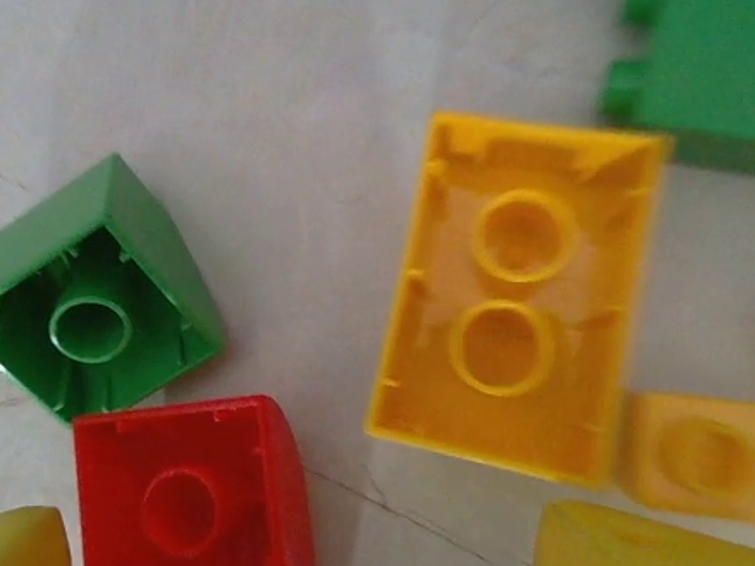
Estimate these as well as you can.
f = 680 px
If the image were rotated by 180 degrees, would the red brick located at column 198, row 544 lie to the right or left of the yellow brick located at column 521, row 319?
Right
Is it untrue that the yellow brick located at column 521, row 319 is not left of the red brick located at column 198, row 544?
No
